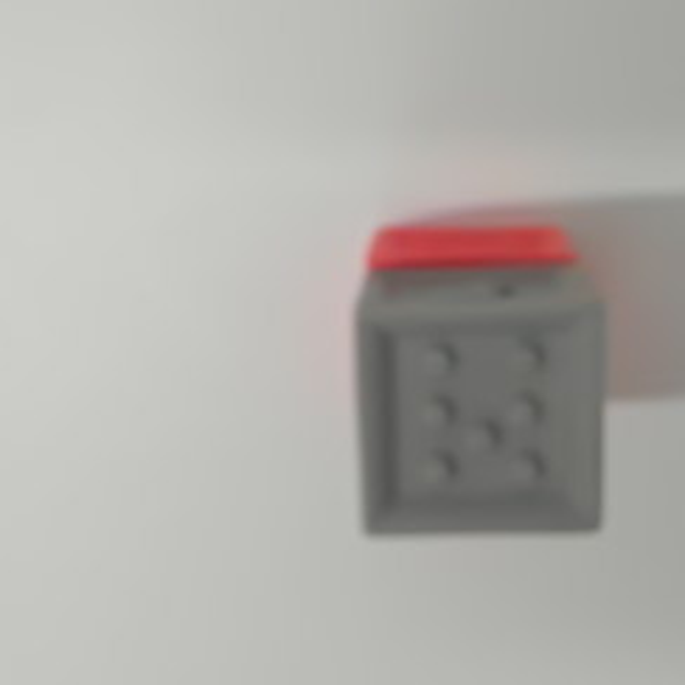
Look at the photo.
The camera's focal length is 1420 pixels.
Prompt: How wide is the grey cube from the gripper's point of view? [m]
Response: around 0.054 metres

